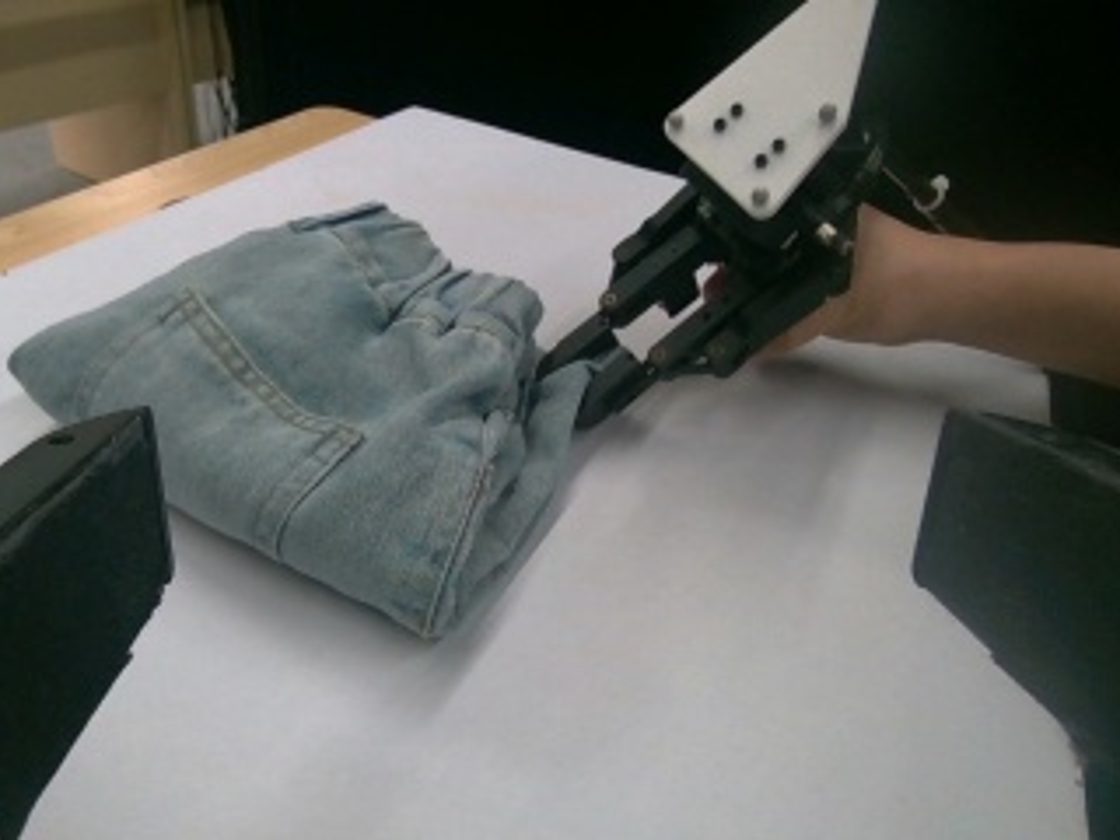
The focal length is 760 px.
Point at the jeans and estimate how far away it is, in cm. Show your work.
Pixel: (327, 358)
Opposite edges: (147, 284), (545, 504)
Size in the image = √((545 − 147)² + (504 − 284)²) = 455 px
Physical size ≈ 17.1 cm
Depth = focal length × physical size ÷ size in the image = 760 × 17.1 ÷ 455 = 28.6 cm
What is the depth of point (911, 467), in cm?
33.4
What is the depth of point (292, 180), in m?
0.528
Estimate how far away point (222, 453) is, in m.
0.241
